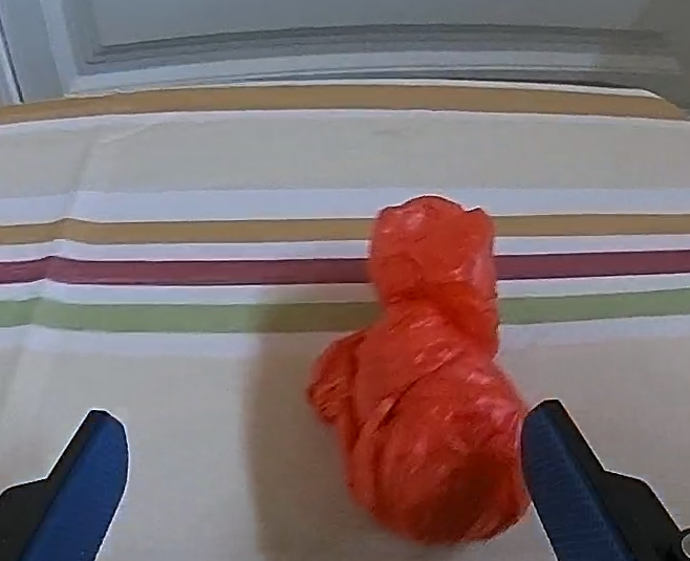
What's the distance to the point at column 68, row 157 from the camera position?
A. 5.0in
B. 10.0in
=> B
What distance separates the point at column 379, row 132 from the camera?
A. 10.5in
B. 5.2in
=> A
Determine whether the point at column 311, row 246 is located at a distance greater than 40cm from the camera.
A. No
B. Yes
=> A
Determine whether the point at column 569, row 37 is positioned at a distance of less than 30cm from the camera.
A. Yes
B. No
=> B
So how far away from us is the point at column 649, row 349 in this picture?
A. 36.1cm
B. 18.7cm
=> B
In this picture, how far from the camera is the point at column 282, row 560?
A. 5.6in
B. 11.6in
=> A
